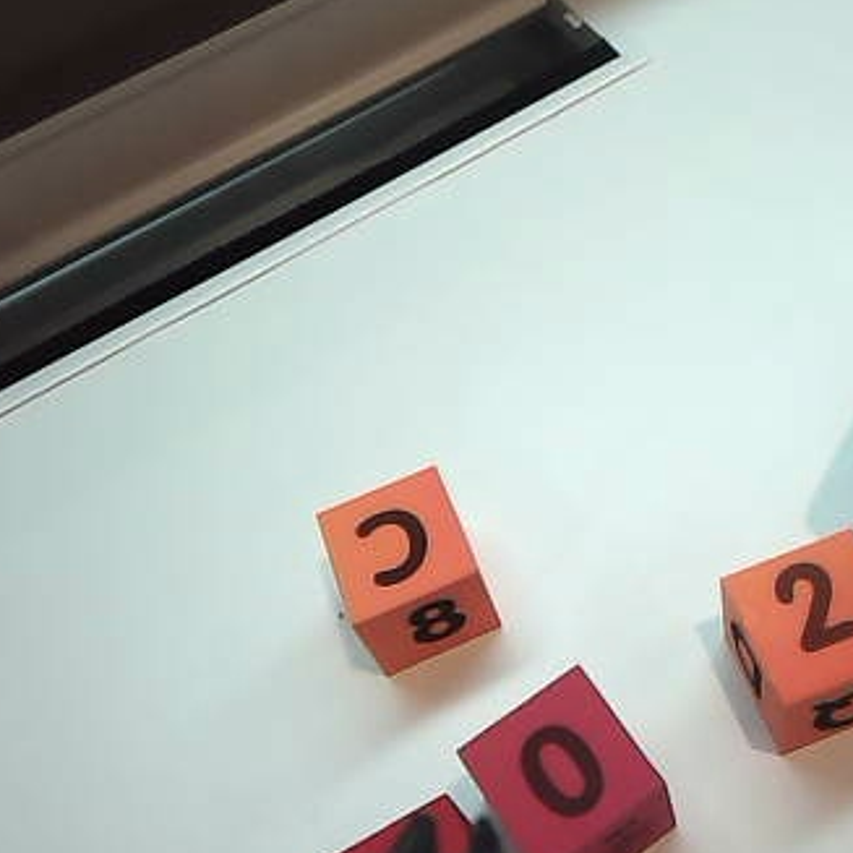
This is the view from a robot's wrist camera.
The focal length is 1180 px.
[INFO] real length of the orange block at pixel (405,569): 0.070 m
